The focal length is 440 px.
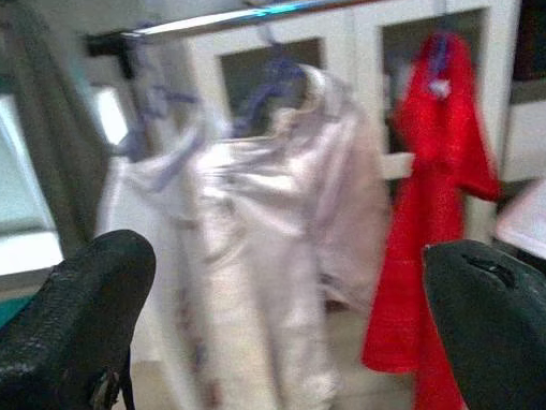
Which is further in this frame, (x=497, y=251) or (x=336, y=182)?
(x=336, y=182)

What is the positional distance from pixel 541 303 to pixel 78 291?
0.242 feet

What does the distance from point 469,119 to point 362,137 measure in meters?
0.154

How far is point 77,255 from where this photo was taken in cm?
8.2

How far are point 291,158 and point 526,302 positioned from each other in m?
0.480

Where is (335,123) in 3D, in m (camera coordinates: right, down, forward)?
(0.086, -0.112, 0.620)

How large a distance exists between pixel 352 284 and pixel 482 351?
622mm

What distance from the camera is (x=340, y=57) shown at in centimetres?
98.6

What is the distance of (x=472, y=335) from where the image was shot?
8.2 centimetres

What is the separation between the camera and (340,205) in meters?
0.661

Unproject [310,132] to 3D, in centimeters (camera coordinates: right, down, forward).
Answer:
(4.8, -9.2, 57.0)

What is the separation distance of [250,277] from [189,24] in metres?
0.293

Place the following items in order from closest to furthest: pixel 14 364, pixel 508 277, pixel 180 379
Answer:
pixel 14 364 → pixel 508 277 → pixel 180 379

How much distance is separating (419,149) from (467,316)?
0.419 metres

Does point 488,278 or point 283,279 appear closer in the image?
point 488,278

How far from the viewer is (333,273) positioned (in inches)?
26.34

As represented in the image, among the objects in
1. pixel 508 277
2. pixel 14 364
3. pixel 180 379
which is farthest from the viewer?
pixel 180 379

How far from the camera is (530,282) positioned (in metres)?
0.076

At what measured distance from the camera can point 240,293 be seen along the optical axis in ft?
1.528

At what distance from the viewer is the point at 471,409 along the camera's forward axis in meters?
0.086

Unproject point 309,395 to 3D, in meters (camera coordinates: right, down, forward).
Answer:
(0.055, 0.287, 0.654)

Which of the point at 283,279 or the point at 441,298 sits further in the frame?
the point at 283,279

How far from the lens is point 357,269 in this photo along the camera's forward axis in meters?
0.685
